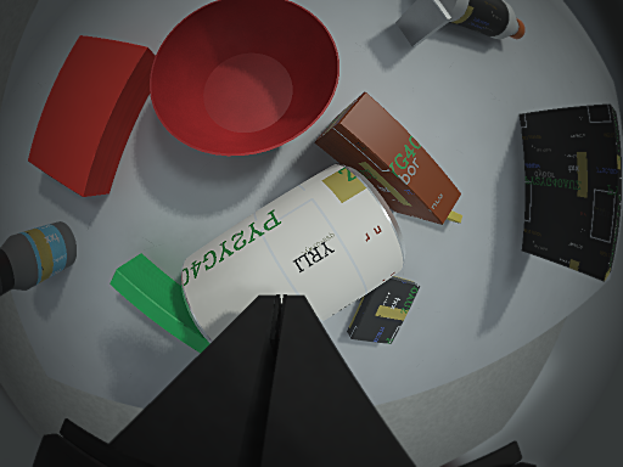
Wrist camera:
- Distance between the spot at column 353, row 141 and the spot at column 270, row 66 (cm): 9.3
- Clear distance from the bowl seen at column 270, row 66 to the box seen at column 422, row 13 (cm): 9.6
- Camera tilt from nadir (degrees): 16
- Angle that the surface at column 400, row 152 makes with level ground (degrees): 0
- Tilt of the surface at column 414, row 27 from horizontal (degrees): 90
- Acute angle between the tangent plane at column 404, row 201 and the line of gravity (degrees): 0
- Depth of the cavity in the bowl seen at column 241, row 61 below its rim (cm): 4.4
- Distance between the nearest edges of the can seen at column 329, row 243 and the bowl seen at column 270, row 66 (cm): 2.3
